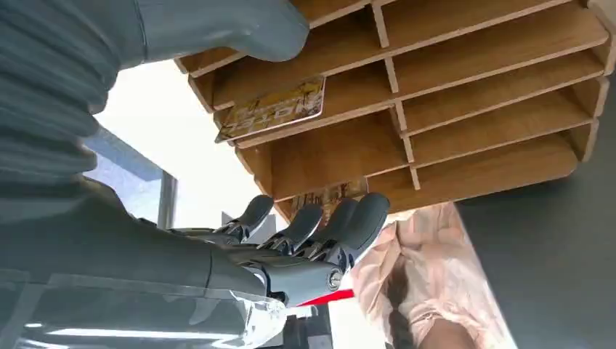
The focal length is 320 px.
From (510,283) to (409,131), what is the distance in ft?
0.34

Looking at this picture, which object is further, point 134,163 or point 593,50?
point 134,163

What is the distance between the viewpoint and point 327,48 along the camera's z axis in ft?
0.57

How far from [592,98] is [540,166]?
1.87 inches

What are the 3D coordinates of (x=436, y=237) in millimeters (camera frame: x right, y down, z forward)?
(329, 156, 808)

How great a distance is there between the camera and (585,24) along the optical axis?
15.7cm

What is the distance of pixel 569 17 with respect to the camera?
16.1cm

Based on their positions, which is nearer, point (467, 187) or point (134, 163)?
point (467, 187)

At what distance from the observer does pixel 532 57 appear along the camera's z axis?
0.16 metres

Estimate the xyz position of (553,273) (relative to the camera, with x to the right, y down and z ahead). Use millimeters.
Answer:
(134, 53, 171)

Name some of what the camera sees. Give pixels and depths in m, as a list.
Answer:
- card (273, 110): 0.157 m

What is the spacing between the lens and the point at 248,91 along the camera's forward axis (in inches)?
7.02

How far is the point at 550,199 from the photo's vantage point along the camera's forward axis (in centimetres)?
19.9

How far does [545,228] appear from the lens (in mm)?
188

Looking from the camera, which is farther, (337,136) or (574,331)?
(337,136)

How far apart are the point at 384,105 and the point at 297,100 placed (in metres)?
0.05

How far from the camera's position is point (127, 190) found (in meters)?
1.95

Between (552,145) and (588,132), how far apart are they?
0.072 feet
